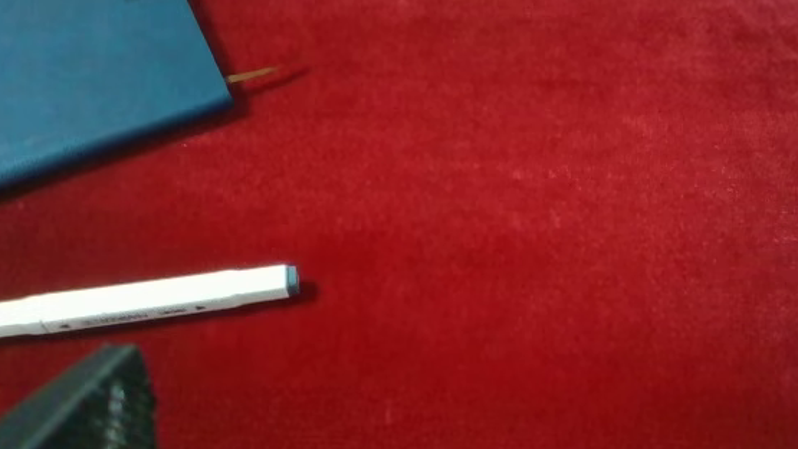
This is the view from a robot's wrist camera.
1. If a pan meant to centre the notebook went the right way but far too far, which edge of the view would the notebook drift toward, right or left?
Right.
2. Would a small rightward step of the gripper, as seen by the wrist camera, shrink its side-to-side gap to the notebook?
No.
